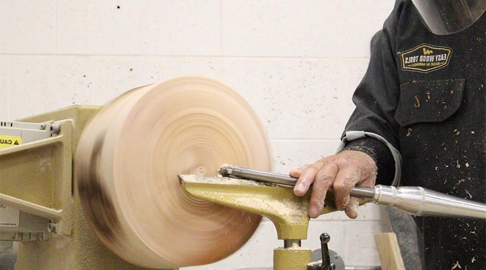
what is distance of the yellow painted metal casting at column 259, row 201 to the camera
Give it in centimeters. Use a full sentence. The yellow painted metal casting at column 259, row 201 is at a depth of 128.3 centimeters.
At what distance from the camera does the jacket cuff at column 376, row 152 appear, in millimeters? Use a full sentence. The jacket cuff at column 376, row 152 lies at roughly 1586 millimeters from the camera.
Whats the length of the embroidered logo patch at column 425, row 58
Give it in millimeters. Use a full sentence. The maximum extent of the embroidered logo patch at column 425, row 58 is roughly 92 millimeters.
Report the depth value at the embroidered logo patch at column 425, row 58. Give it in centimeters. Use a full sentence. Measured from the camera, the embroidered logo patch at column 425, row 58 is 162.1 centimeters away.
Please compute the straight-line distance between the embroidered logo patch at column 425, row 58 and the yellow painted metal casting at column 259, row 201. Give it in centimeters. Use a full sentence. The embroidered logo patch at column 425, row 58 and the yellow painted metal casting at column 259, row 201 sit about 51.8 centimeters from each other.
